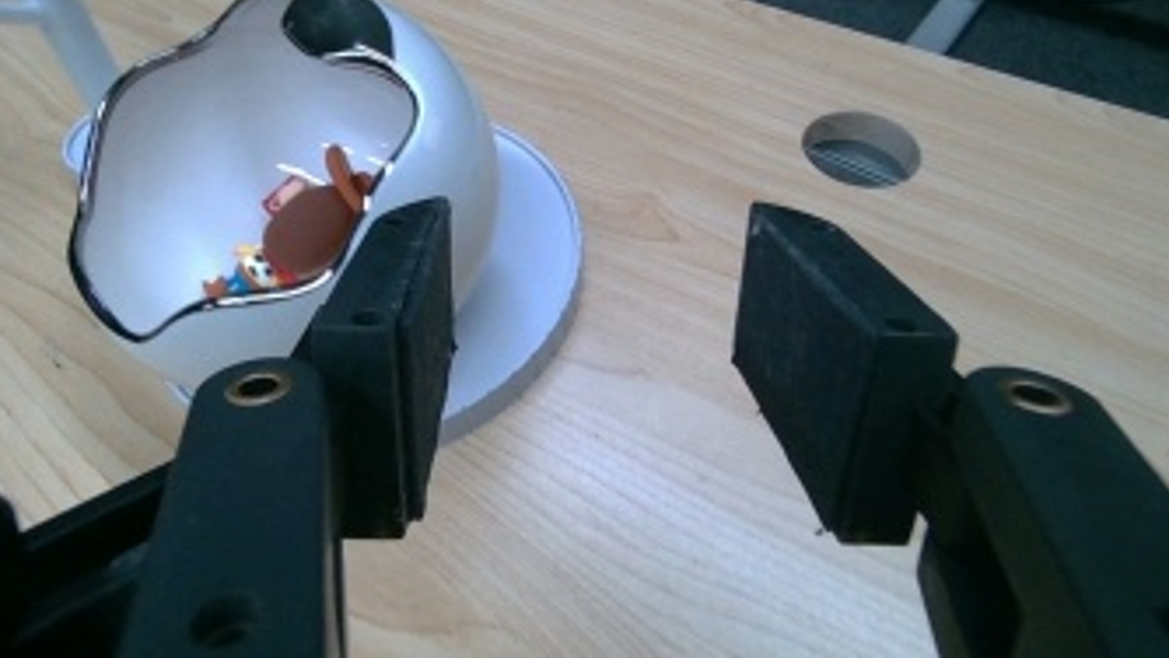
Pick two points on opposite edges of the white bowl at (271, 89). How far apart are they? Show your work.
True span ≈ 13.2 cm
Edges: (70, 241), (478, 105)
Span in the image = sqrt((478 - 70)^2 + (241 - 105)^2) = 430 px
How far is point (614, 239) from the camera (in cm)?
30.8
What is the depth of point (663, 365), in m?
0.269
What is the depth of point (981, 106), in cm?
34.8
